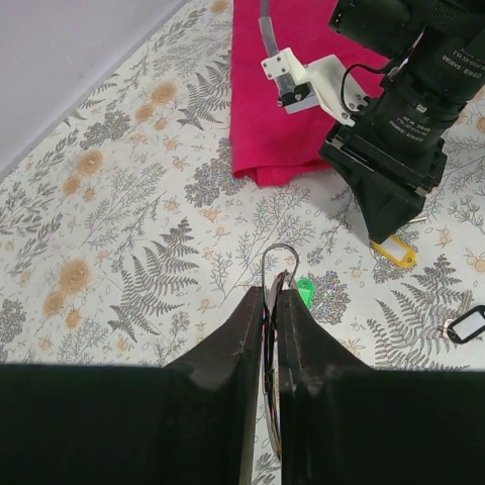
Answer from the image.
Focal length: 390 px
1. Is less or more of the yellow key tag at (393, 248) found on the photo's right half than on its left half?
More.
2. A point further along the ray from the black-framed key tag at (479, 318) past the yellow key tag at (393, 248) lies on which side of the yellow key tag at (393, 248), left or right?
Left.
3. Which way would a fan aimed from the green tag at (306, 285) at the black-framed key tag at (479, 318) push the air, left or right as seen by the camera?
Right.
